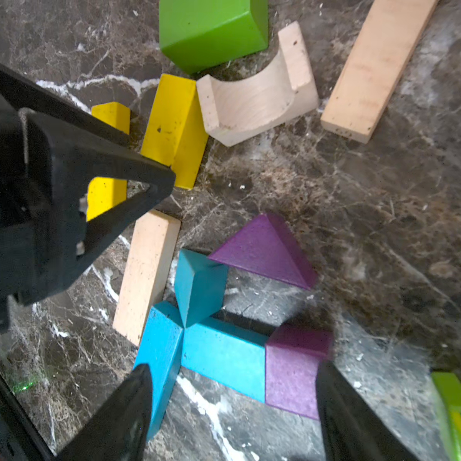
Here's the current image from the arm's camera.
Query: How far away is the plain wooden plank at pixel (397, 20) from the hand's fingertips?
Result: roughly 15.8 cm
Query: How much reach is still needed along the approach axis to get level with the blue block at pixel (223, 349)?
Result: roughly 4.5 cm
Query: How far is the purple cube at pixel (297, 349) from where the fingertips are?
Result: roughly 4.0 cm
